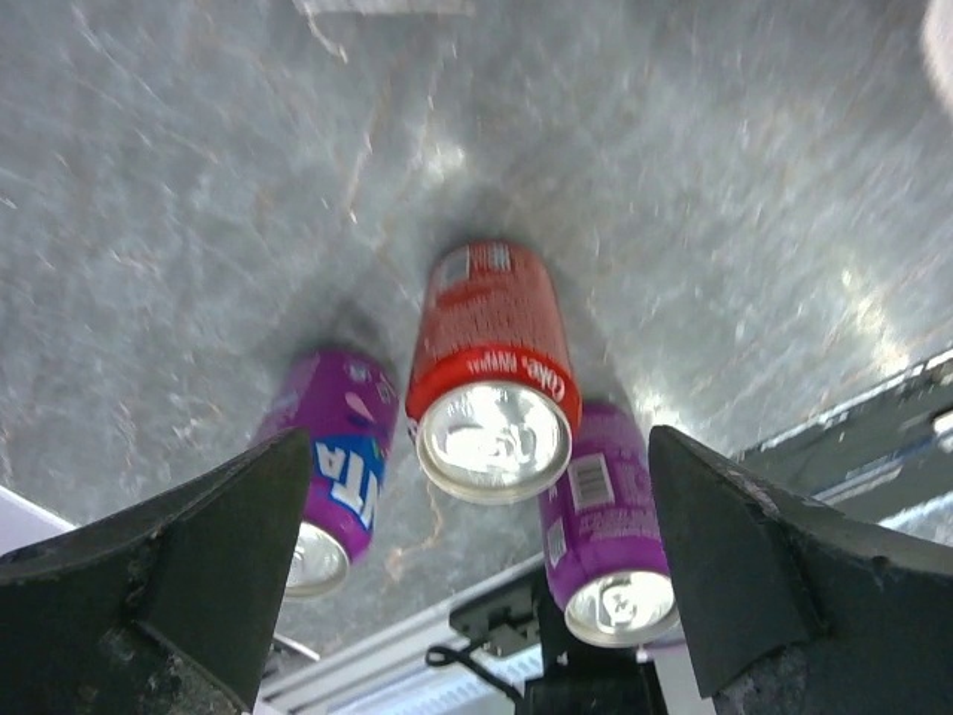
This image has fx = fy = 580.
If the end effector travels 4.5 centimetres straight along where it's pointed, does it stop short of the can at (495,402)? Return a boolean.
False
How far does the can at (495,402) sit to either side of the jaws? (Unit: centimetres)
right 0.6
